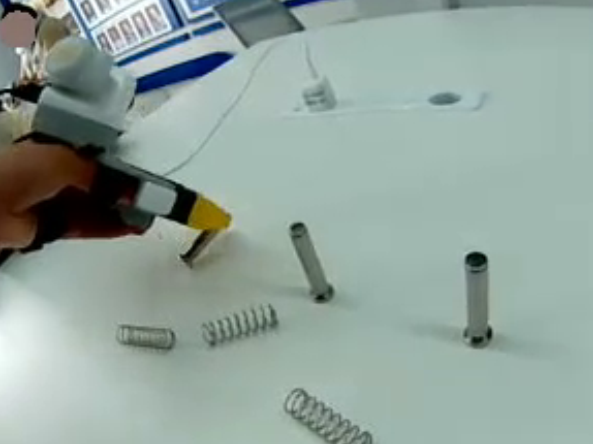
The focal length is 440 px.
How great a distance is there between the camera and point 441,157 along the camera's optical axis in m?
0.386

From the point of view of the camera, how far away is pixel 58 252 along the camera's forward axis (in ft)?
1.670

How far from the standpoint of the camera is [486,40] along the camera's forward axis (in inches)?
25.63

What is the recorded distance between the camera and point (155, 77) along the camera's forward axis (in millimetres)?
3241

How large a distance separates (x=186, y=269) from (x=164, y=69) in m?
3.162

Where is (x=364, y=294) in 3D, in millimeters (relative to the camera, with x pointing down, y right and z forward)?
(46, 45, 278)

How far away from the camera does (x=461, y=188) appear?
337 mm

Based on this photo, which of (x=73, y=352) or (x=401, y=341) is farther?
(x=73, y=352)

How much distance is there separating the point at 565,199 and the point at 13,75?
16.345ft

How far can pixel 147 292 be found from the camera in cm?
36.1

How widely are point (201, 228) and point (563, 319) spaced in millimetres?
248

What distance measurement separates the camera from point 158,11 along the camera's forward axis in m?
2.773

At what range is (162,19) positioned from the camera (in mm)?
2805

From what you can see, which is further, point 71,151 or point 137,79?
point 137,79

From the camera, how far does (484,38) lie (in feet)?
2.165

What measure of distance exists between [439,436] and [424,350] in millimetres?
55

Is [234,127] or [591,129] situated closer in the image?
[591,129]

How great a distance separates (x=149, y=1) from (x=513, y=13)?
8.912 ft

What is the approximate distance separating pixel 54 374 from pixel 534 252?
1.251 feet

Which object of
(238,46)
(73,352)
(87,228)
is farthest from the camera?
(238,46)

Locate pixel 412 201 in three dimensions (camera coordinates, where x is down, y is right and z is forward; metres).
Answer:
(-0.018, 0.094, 0.344)

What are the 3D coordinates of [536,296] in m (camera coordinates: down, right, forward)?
(0.040, 0.143, 0.228)

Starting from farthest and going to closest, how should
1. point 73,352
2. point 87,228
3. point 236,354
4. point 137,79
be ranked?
point 137,79 → point 73,352 → point 87,228 → point 236,354
